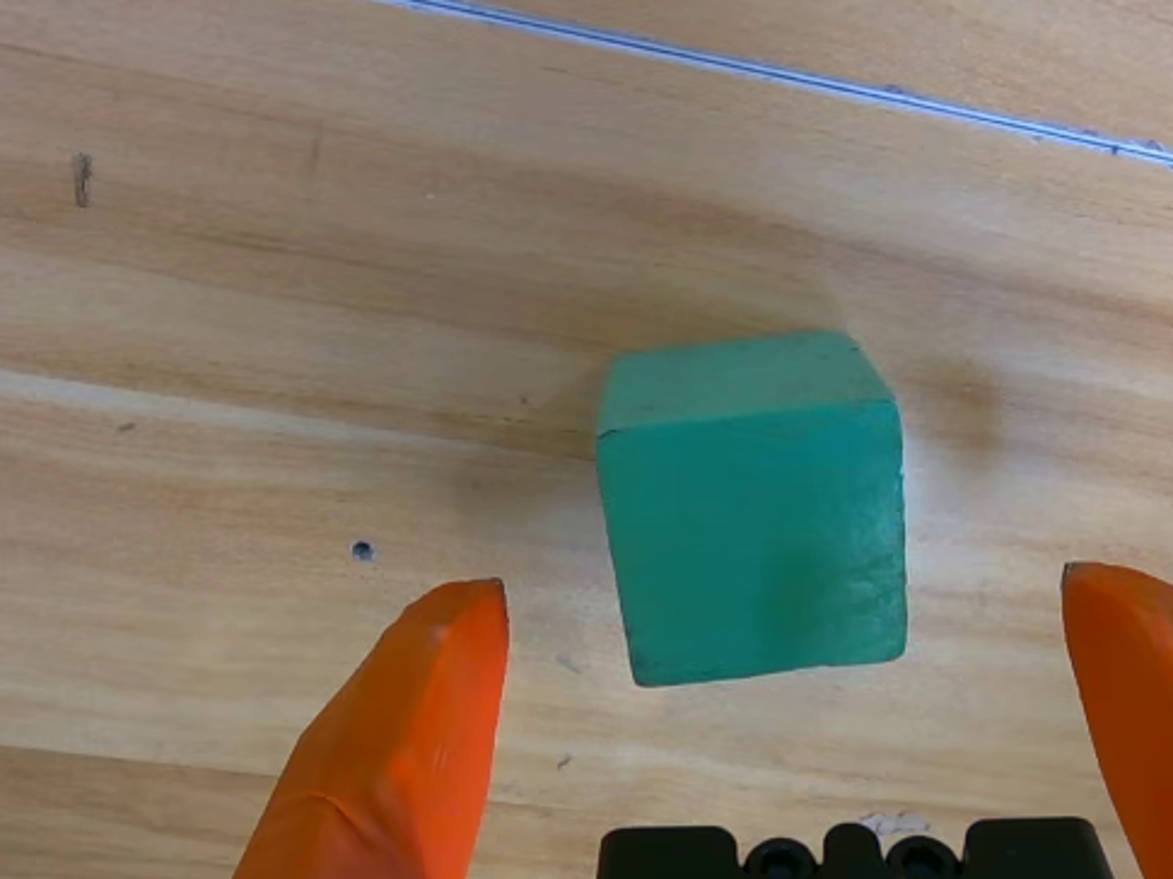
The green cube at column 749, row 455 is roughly 4 cm across.
